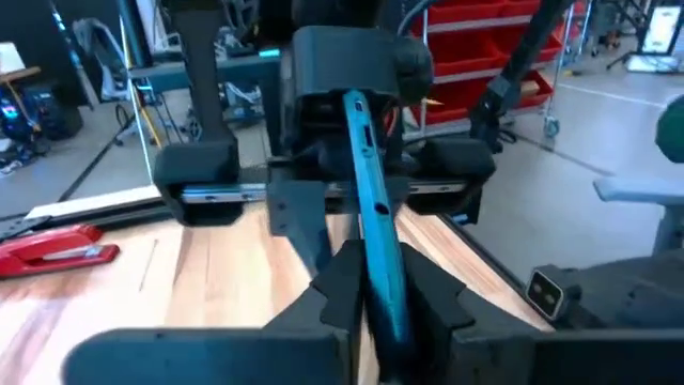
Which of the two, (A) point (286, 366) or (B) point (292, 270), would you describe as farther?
(B) point (292, 270)

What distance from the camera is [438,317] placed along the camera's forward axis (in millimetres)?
64

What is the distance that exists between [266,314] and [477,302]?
44.5cm

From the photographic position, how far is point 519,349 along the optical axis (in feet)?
0.13

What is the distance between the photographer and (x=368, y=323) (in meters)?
0.09

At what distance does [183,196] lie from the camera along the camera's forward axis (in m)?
0.19

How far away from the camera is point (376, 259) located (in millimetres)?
89

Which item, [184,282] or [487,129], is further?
[487,129]

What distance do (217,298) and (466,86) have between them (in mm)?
2715

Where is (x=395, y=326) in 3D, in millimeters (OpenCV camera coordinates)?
(12, 30, 79)

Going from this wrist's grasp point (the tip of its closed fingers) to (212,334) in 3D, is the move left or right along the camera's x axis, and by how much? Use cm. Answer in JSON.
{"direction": "left", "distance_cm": 2.4}

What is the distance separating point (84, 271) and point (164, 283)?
0.17m

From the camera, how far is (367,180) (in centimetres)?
10.8

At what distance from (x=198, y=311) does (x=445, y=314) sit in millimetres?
497

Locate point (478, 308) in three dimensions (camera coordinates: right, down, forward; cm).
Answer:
(2.5, 2.1, 6.5)

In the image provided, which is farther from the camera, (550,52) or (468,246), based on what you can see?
(550,52)

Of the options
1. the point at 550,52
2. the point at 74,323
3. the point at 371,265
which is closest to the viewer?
the point at 371,265

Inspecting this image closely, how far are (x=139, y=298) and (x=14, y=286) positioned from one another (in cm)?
24.7

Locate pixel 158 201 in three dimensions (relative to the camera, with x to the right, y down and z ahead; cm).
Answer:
(-40.3, 1.1, 74.4)

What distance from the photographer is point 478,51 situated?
266.4cm

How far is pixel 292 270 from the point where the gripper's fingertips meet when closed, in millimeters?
453

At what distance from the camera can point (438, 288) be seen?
2.88 inches

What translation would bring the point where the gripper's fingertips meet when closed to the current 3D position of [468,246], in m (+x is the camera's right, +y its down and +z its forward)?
(0.189, 0.062, 0.448)

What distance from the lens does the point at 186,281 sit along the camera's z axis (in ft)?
1.77

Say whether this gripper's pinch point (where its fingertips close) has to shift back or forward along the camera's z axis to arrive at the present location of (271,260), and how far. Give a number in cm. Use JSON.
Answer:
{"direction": "forward", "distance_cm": 45.9}

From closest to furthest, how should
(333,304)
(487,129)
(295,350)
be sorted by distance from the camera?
(295,350)
(333,304)
(487,129)

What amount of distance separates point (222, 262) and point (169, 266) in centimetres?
9.1
